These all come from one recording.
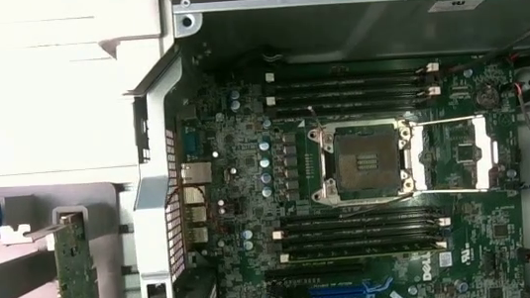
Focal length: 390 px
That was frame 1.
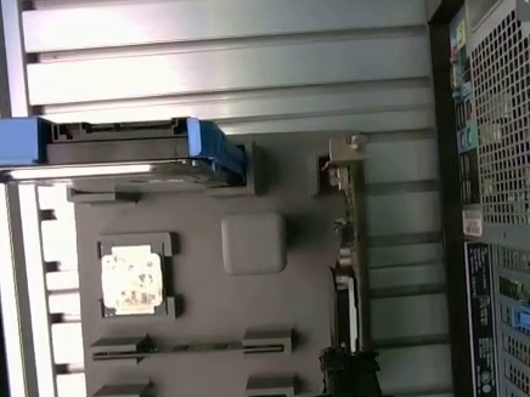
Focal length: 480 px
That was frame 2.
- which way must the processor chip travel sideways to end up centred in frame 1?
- Left.
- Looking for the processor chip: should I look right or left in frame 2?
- Left.
